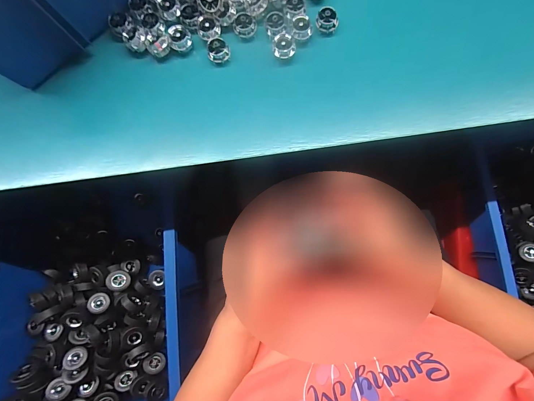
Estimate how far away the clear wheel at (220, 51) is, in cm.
29.3
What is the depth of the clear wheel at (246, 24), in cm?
29.4
